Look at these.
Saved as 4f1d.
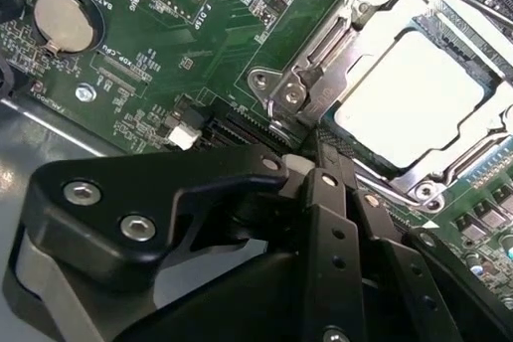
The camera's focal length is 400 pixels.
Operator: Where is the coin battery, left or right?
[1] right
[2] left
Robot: 2
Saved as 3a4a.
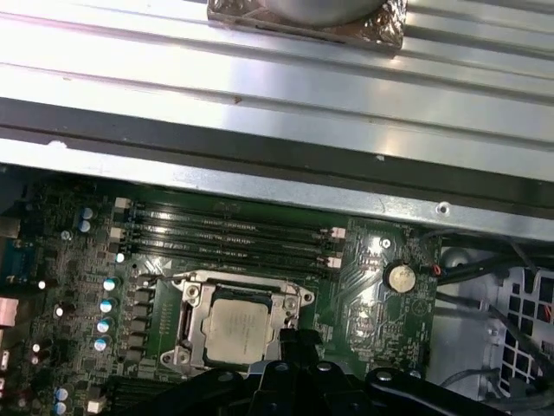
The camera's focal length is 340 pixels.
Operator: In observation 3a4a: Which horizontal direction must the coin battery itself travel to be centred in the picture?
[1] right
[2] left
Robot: 2
